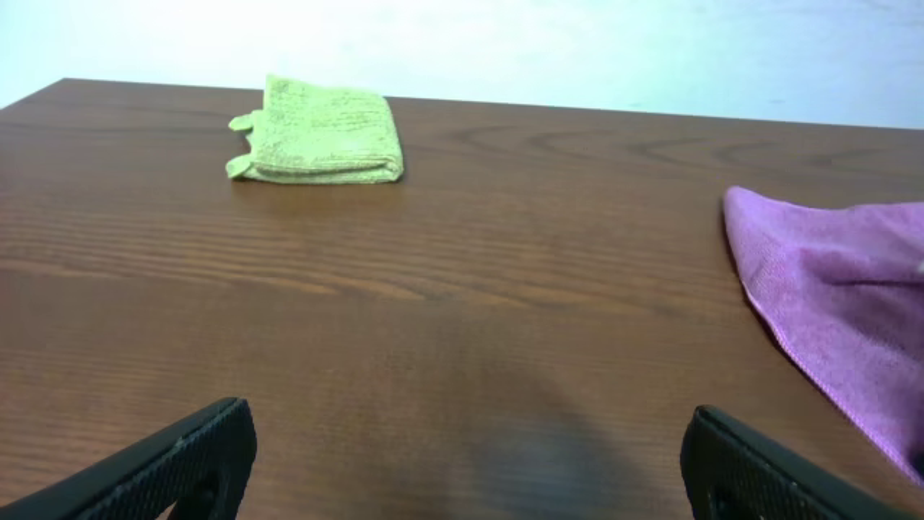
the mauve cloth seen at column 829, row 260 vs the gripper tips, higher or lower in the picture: higher
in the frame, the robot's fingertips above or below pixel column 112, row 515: above
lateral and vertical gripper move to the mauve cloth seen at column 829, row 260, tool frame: right by 0.282 meters / down by 0.086 meters
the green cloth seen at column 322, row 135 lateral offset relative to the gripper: left by 0.132 meters
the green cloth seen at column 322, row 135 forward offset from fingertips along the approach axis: 0.370 meters
